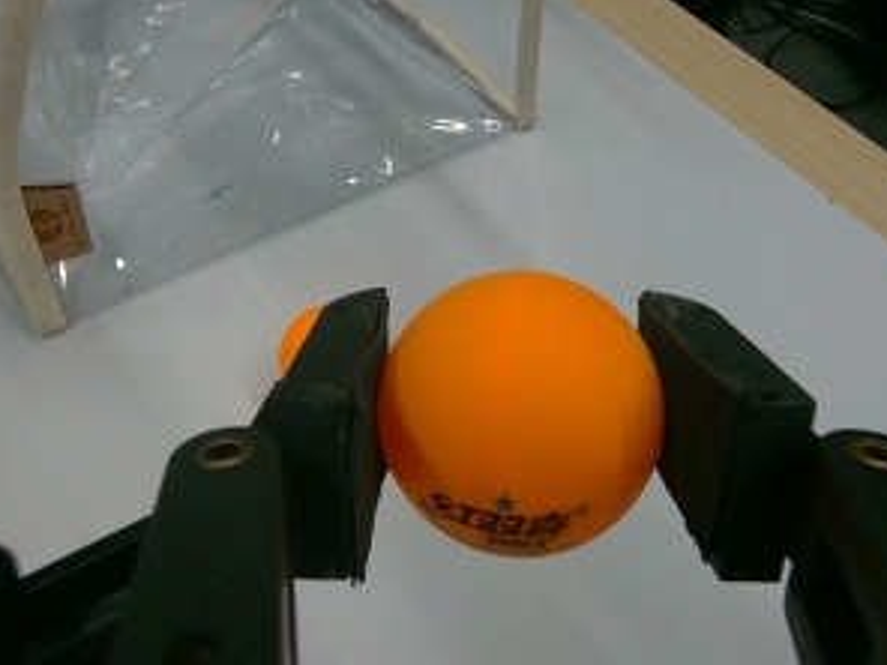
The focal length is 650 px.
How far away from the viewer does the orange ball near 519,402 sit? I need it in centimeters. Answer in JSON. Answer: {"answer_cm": 7.7}
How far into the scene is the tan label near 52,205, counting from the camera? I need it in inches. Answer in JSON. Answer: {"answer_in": 9.2}
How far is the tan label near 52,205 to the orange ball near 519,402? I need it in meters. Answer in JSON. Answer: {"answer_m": 0.224}
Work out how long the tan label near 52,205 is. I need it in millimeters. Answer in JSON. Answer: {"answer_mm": 29}
